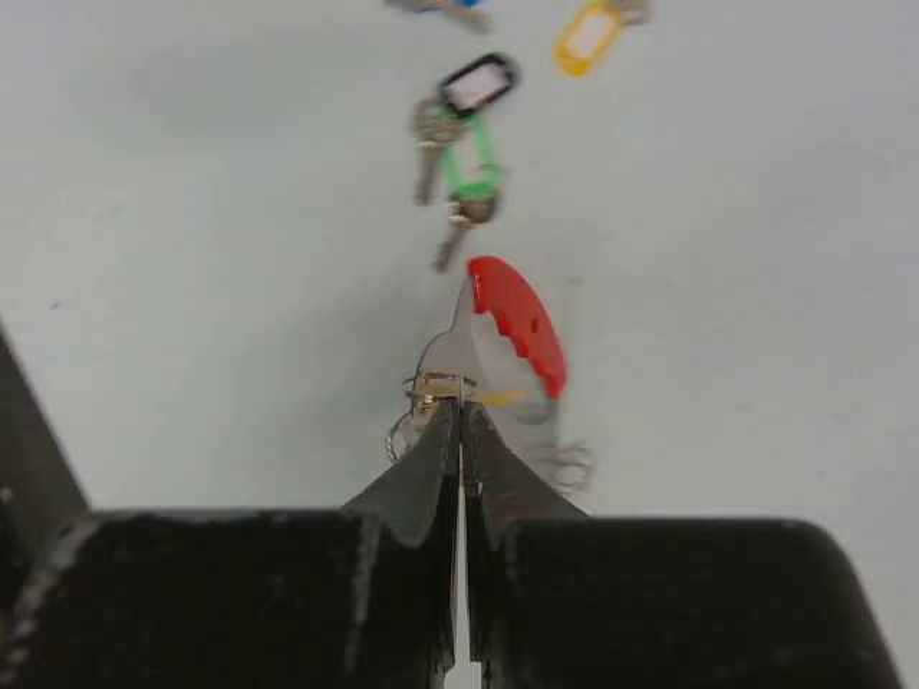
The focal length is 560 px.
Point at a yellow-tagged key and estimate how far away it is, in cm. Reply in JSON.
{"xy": [598, 25], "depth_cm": 30.3}
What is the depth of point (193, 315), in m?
0.244
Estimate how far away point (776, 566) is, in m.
0.032
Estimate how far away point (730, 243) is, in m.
0.332
